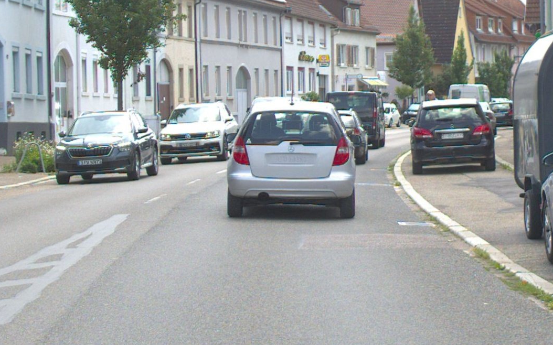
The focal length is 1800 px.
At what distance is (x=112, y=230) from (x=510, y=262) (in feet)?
19.5

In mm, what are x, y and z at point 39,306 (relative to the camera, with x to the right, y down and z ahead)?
(-1760, 988, 13359)

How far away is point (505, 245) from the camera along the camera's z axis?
1843 centimetres

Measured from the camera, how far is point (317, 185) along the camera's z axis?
23.7m

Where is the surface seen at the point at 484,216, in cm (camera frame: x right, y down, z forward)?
(264, 56, 2282)

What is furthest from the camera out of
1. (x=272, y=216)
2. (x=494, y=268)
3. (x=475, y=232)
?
(x=272, y=216)

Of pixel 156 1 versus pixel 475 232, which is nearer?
pixel 475 232

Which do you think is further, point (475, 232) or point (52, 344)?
point (475, 232)

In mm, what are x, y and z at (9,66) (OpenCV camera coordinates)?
(-7703, -3036, 51840)

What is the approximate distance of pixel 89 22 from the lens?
62.2m

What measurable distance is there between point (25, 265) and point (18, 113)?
35881 millimetres

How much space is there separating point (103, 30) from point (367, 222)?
43414 millimetres

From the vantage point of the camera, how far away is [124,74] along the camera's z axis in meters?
69.1

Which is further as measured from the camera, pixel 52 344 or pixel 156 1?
pixel 156 1

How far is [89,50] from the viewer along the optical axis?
62224 mm

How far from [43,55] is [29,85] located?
82.7 inches

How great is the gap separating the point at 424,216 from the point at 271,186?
207 cm

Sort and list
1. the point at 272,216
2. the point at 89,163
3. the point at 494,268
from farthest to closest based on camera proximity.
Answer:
the point at 89,163 → the point at 272,216 → the point at 494,268

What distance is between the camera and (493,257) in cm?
1760

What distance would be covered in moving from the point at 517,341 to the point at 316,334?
1.29 m

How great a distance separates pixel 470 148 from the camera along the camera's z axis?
1482 inches

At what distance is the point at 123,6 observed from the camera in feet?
177

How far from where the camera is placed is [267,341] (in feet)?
37.3
